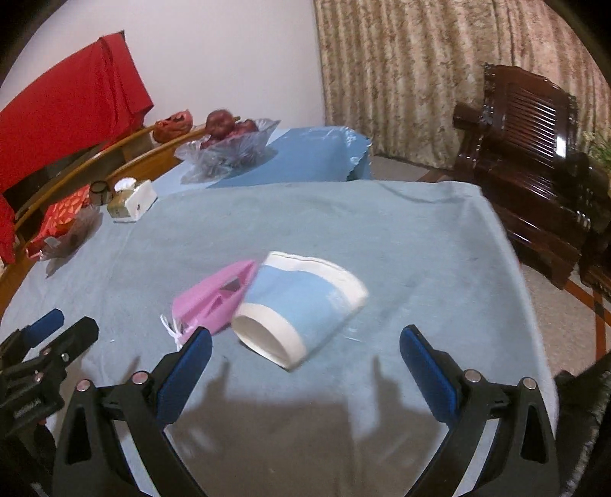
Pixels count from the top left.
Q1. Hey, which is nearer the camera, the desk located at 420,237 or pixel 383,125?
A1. The desk located at 420,237 is nearer the lens.

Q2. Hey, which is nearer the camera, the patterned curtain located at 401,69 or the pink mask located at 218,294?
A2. The pink mask is nearer the lens.

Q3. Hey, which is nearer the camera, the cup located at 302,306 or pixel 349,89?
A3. The cup located at 302,306 is nearer the lens.

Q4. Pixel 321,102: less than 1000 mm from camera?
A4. No.

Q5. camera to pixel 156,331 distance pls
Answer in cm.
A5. The camera is 18.5 cm from pixel 156,331.

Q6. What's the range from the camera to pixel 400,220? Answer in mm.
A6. Maybe 242 mm.

